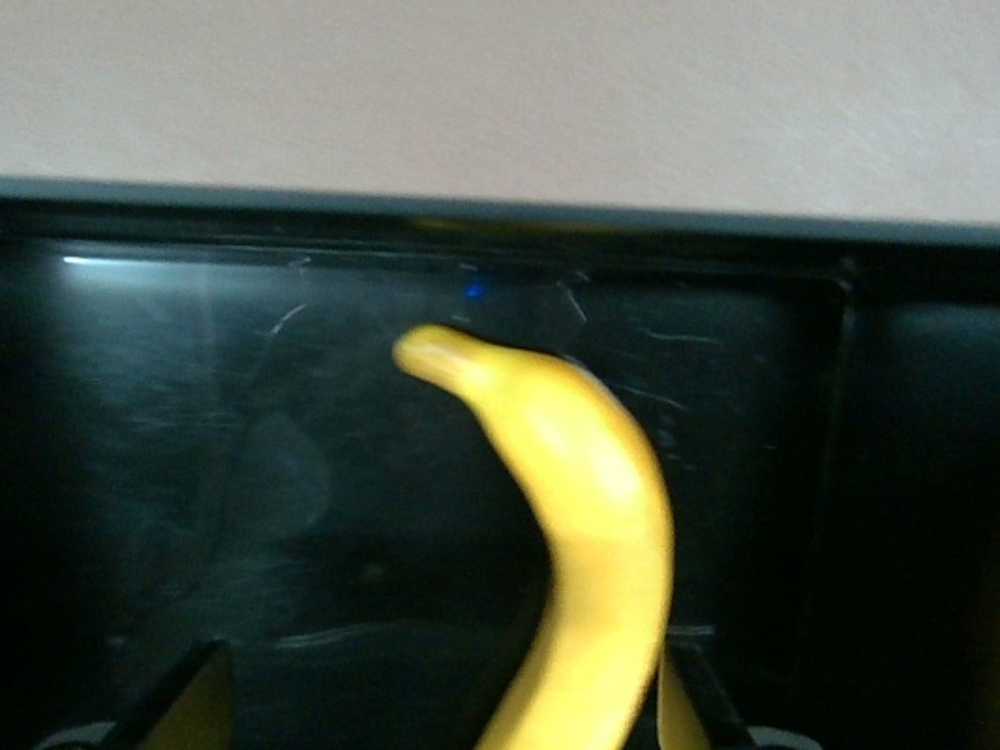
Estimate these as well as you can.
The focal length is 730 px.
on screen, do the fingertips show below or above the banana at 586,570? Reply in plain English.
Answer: In the camera image, the fingertips are below the banana at 586,570.
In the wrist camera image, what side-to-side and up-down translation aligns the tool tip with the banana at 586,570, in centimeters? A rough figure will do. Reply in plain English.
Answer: Shift 4 cm right and 1 cm up.
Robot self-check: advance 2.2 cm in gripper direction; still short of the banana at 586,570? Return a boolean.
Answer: True
